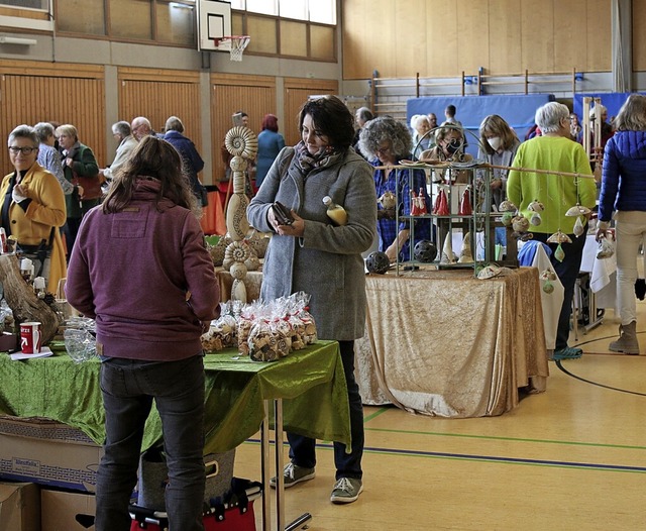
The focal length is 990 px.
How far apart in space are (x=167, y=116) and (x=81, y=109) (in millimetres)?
1488

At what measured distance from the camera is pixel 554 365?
5.67 metres

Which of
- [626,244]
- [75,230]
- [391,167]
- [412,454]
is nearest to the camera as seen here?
[412,454]

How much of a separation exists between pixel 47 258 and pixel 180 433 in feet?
10.3

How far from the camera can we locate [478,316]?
176 inches

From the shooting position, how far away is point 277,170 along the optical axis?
11.1 ft

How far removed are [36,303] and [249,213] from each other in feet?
2.50

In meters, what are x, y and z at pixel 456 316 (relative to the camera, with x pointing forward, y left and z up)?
(4.49, -0.60, -0.23)

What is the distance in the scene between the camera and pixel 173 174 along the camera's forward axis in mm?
2488

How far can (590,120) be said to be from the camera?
33.3ft

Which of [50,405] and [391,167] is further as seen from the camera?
[391,167]

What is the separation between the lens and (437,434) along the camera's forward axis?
4.27 meters

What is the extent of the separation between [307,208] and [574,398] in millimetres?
2227

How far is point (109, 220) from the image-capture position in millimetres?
2451

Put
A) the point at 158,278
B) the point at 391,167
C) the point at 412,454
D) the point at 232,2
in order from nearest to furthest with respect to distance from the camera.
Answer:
1. the point at 158,278
2. the point at 412,454
3. the point at 391,167
4. the point at 232,2

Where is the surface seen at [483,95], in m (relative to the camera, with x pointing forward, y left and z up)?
(15.43, -2.50, 2.64)

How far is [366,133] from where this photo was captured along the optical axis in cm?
505

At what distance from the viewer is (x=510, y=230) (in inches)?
192

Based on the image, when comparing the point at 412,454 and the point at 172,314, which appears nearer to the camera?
the point at 172,314

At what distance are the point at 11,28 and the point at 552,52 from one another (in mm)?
8077

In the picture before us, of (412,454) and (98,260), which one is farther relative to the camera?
(412,454)

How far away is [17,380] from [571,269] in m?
3.81

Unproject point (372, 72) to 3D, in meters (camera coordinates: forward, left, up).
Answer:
(16.55, -0.83, 3.22)
